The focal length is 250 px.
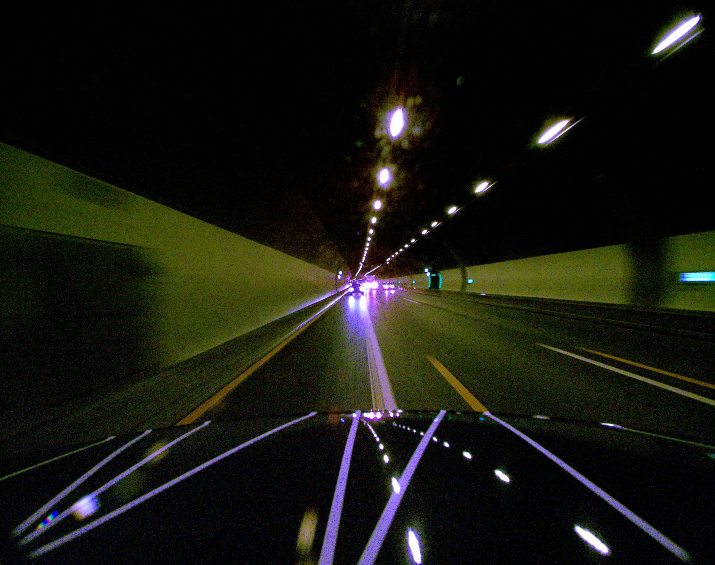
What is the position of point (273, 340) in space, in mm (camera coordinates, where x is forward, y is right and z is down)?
(7392, -2519, 1604)

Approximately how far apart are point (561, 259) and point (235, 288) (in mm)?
18862

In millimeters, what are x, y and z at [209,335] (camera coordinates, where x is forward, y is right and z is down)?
(5987, -3555, 1198)

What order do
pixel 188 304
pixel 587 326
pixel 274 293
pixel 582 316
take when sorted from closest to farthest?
pixel 188 304, pixel 587 326, pixel 582 316, pixel 274 293

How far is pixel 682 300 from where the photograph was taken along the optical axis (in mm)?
10063

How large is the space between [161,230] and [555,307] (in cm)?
1254

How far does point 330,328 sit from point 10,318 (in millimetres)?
7182

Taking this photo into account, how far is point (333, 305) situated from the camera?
19.0 m

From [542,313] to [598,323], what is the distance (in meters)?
2.51

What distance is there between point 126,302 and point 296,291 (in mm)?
10770

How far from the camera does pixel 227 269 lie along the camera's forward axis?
23.6ft

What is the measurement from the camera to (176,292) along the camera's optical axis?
5177mm

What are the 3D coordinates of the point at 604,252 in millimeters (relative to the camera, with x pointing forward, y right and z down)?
(13274, 12973, -1722)

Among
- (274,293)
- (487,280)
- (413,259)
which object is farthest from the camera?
(413,259)

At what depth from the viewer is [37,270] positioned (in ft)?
9.68

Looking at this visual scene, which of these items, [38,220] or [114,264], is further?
[114,264]

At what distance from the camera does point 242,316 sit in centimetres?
774

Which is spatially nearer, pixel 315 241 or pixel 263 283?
pixel 263 283

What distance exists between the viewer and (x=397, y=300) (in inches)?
805

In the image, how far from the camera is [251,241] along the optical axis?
8.34 m

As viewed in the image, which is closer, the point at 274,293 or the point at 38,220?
the point at 38,220

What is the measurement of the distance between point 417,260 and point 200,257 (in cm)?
4584

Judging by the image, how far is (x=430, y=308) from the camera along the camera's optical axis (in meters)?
13.6
